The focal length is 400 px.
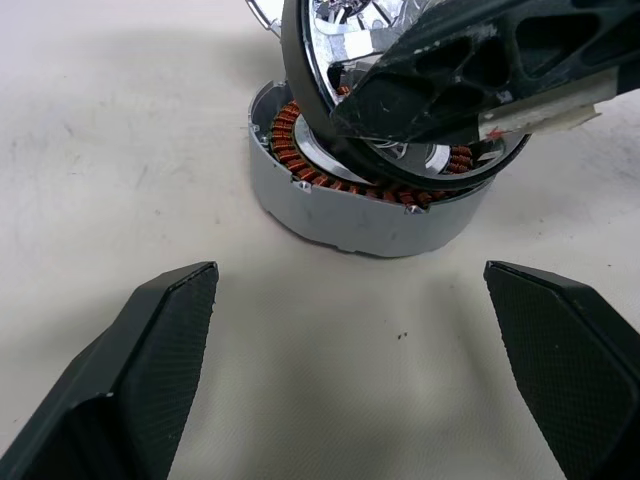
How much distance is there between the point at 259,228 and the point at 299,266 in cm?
2.2

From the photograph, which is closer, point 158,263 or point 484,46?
point 484,46

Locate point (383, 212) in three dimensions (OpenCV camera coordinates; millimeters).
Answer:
(18, -8, 115)

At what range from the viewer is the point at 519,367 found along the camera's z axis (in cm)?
8.6

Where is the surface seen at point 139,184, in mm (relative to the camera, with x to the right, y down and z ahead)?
(-69, -21, 150)

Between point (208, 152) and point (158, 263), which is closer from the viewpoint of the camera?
point (158, 263)

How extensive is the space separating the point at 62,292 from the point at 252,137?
0.07 metres

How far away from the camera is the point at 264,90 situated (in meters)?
0.15

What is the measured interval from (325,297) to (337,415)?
3.5 centimetres

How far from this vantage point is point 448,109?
2.98 inches

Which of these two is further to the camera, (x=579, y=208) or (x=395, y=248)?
(x=579, y=208)

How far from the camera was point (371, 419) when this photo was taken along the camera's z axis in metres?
0.10

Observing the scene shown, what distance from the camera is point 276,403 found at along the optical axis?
3.98 inches

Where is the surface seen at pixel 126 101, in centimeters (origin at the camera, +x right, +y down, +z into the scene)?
(-9.2, -6.6, 18.7)

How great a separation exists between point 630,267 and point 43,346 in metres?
0.19

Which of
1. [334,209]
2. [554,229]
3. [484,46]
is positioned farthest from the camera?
[554,229]

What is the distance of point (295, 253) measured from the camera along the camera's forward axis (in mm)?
134

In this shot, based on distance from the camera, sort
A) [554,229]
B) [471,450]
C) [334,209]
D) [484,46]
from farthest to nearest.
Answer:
1. [554,229]
2. [334,209]
3. [471,450]
4. [484,46]

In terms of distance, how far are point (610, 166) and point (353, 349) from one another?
163 millimetres

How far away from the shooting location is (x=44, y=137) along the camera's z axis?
164 mm

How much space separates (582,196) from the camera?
168 millimetres

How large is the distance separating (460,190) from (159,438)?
0.11 metres

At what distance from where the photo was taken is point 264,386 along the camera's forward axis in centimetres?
10.4
